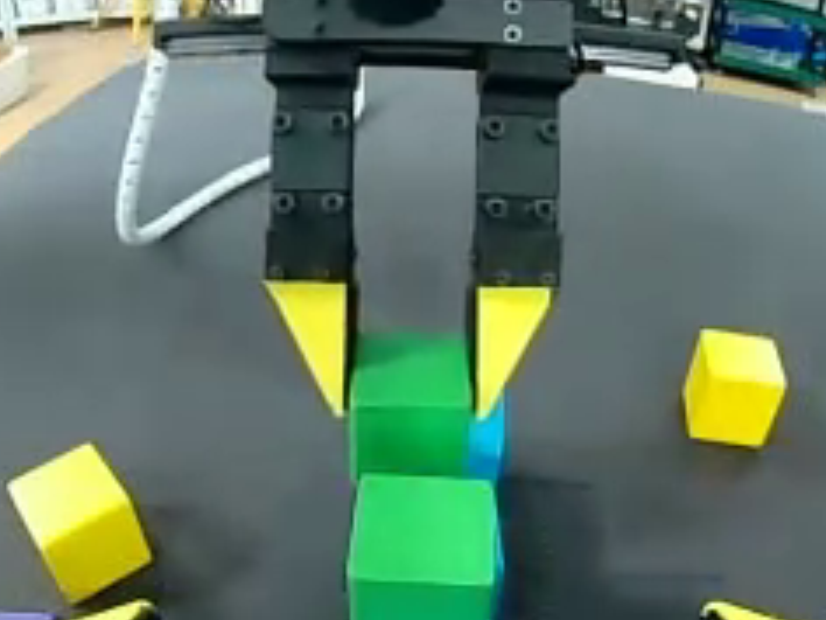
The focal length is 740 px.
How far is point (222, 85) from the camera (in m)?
0.562
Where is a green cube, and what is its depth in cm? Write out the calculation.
Position in the image: (421, 541)
Opposite edges: (348, 565), (495, 565)
Size in the image = 495 - 348 = 147 px
Actual size ≈ 3.0 cm
Depth = focal length * actual size / size in the image = 740 * 3.0 / 147 = 15.1 cm
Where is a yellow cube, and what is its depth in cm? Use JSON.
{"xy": [71, 502], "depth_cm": 18.5}
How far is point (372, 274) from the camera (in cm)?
34.2
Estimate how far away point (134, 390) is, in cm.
26.9
